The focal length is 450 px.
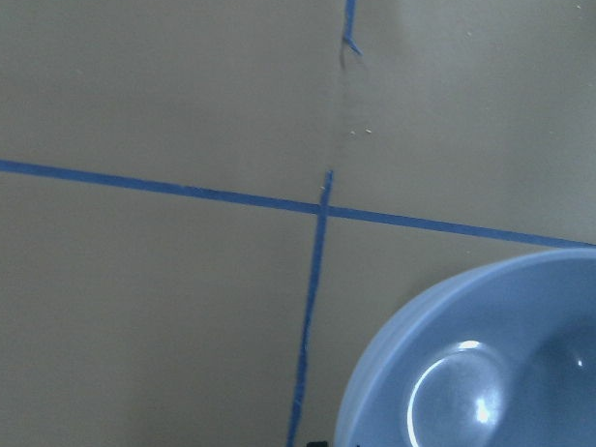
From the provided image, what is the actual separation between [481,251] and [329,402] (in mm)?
212

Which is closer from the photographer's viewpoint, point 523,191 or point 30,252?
point 30,252

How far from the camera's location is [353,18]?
0.453 metres

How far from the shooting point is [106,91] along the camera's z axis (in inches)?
16.05

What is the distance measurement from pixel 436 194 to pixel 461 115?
0.293 ft

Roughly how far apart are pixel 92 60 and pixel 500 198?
0.417 metres

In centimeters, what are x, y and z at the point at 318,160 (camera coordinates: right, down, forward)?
(2.0, -6.1, 43.5)

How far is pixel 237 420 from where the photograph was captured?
1.314 feet

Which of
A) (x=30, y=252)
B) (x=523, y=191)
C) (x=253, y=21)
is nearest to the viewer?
(x=30, y=252)

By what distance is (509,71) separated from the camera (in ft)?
1.575

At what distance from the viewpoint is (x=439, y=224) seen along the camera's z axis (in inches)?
17.66

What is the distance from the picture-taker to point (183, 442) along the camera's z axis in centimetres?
39.2

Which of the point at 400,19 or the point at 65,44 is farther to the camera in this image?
the point at 400,19

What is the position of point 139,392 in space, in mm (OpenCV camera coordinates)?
(-137, 146, 390)

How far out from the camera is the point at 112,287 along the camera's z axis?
0.394 m

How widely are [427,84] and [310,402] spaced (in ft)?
1.095

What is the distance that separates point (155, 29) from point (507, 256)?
1.347 feet

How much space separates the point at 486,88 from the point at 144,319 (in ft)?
1.345

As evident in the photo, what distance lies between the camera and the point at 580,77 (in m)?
0.495

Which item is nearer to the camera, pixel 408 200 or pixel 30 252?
pixel 30 252

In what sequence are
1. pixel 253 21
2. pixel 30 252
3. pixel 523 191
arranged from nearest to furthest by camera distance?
1. pixel 30 252
2. pixel 253 21
3. pixel 523 191

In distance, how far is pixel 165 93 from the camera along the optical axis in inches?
16.40

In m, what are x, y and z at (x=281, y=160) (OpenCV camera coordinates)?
(-0.016, -0.060, 0.429)
